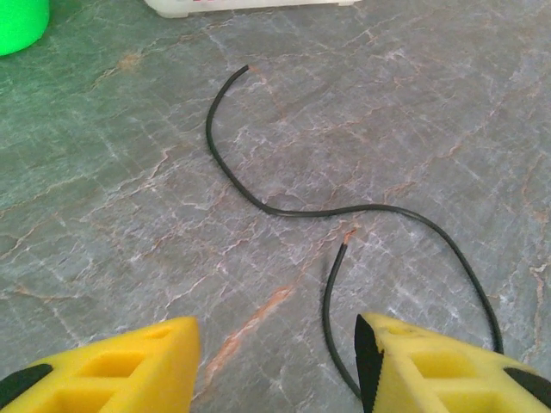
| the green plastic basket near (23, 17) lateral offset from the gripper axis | left: 13.0 centimeters |
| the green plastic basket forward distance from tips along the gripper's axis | 12.7 centimeters |
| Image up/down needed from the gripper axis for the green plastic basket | up |
